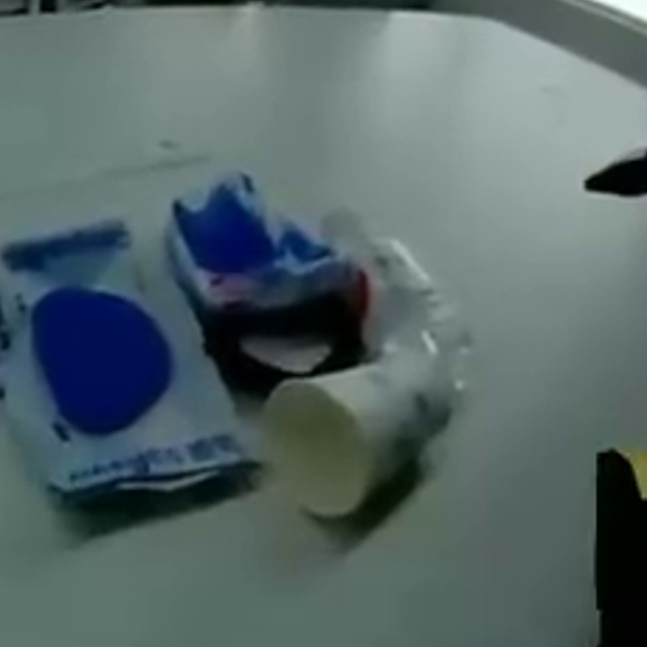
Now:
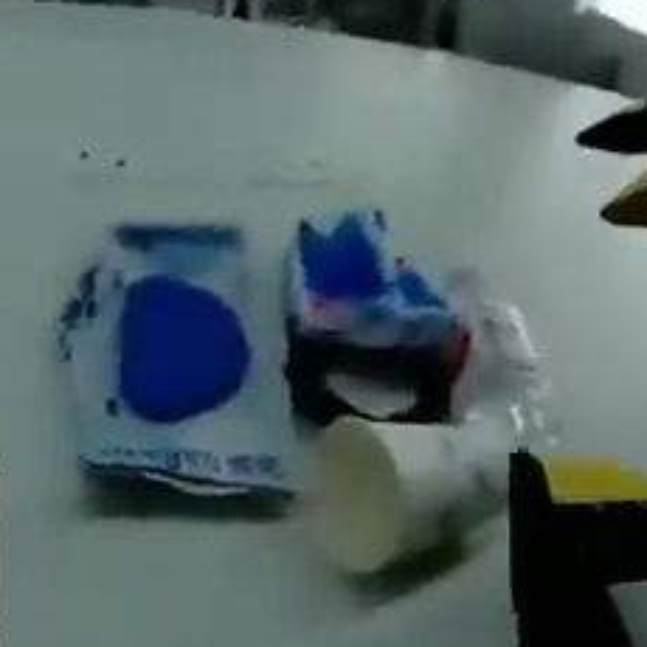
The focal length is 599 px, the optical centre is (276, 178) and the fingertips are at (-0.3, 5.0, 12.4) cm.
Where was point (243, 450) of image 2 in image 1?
[197, 436]
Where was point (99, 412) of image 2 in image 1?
[51, 439]
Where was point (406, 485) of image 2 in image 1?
[361, 427]
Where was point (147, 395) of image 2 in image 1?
[88, 410]
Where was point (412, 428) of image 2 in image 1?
[344, 375]
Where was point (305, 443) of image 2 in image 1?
[249, 414]
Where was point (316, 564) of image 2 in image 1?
[291, 521]
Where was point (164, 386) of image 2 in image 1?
[101, 397]
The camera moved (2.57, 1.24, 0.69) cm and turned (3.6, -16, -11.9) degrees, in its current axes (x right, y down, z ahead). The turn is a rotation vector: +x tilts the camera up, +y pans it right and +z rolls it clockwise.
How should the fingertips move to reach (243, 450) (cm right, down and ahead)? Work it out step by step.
Match in image 1: (197, 436)
Lens distortion: too large to triangulate
Depth by eye: about 27.3 cm
Right of the camera: about -1.6 cm
Down from the camera: about 13.4 cm
From the fingertips = (right, down, depth) - fingertips = (-1.6, 13.4, 27.3) - (-0.3, 5.0, 12.4) = (-1.3, 8.4, 14.9) cm
Between the fingers? no
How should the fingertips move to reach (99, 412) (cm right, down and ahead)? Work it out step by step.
Match in image 1: (51, 439)
Lens distortion: too large to triangulate
Depth by eye: about 28.0 cm
Right of the camera: about -9.0 cm
Down from the camera: about 11.9 cm
From the fingertips = (right, down, depth) - fingertips = (-9.0, 11.9, 28.0) - (-0.3, 5.0, 12.4) = (-8.7, 6.9, 15.6) cm
Between the fingers? no
